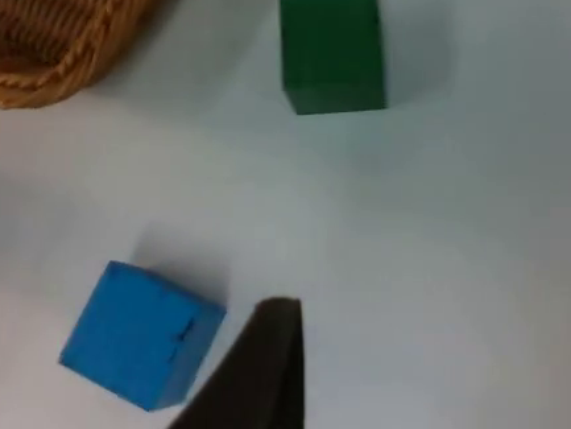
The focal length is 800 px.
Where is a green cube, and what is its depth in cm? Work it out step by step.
Location: (332, 50)
Edges: (280, 54), (383, 46)
Apparent size = √((383 - 280)² + (54 - 46)²) = 103 px
Actual size ≈ 4.9 cm
Depth = focal length · actual size / apparent size = 800 · 4.9 / 103 = 38.1 cm
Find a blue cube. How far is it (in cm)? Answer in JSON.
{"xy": [143, 334], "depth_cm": 35.6}
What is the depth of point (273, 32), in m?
0.441
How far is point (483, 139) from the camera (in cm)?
41.2
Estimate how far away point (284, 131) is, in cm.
42.5
